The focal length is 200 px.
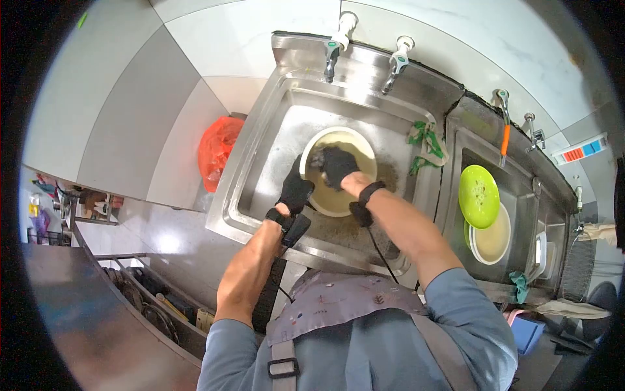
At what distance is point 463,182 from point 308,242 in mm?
543

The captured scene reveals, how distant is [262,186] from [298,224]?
0.266 meters

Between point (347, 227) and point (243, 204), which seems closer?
point (243, 204)

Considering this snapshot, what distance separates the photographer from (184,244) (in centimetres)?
145.4

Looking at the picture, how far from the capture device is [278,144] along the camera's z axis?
62.9cm

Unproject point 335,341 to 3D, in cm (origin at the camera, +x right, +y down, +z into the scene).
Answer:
(1.3, 17.4, 20.7)

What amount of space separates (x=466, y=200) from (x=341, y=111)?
0.524 m

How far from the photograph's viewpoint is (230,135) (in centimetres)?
85.5

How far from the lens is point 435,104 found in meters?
0.544

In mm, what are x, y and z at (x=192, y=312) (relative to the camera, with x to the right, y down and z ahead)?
(-1029, 850, 1117)

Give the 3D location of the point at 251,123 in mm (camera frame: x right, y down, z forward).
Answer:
(-218, -228, 526)

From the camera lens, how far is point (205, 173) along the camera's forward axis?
2.846 ft

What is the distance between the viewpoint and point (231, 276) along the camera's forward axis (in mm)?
326

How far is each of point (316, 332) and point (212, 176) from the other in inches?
34.37

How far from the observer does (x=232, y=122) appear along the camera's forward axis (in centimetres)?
95.2

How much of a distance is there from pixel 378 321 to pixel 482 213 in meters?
0.600

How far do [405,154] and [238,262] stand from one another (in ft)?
1.930

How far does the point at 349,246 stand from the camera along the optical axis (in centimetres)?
59.3

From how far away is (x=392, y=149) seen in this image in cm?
63.6
